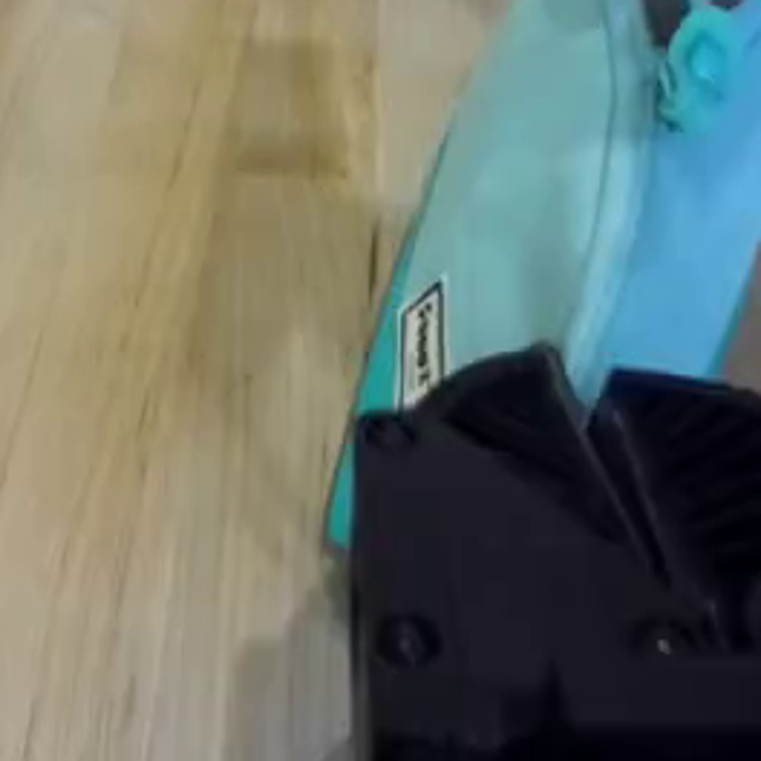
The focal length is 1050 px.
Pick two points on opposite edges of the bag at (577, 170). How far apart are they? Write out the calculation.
Physical size: about 8.8 cm
Opposite edges: (447, 123), (759, 236)
Size in the image = sqrt((759 - 447)^2 + (236 - 123)^2) = 332 px
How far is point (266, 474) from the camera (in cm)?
27.6
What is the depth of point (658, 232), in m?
0.229
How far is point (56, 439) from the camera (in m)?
0.275
